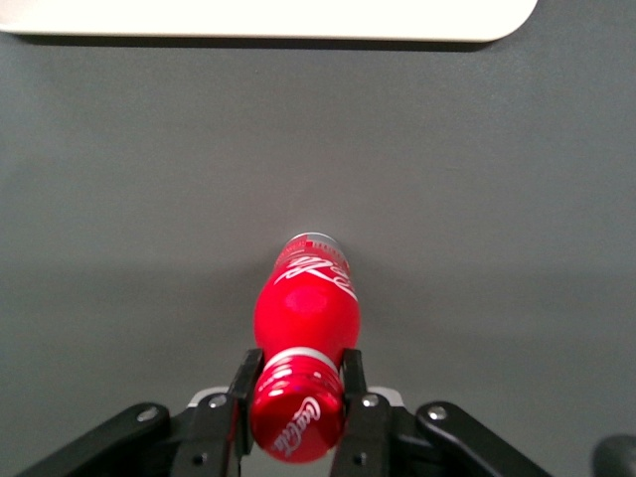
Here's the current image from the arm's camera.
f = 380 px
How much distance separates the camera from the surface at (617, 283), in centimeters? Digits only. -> 29.7
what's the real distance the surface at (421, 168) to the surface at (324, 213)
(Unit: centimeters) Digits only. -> 7.8
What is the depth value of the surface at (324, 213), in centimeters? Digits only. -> 28.3
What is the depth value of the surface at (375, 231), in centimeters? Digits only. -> 28.6
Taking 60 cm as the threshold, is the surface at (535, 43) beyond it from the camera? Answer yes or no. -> no
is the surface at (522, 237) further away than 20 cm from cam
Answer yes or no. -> yes
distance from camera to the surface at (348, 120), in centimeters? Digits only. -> 27.1
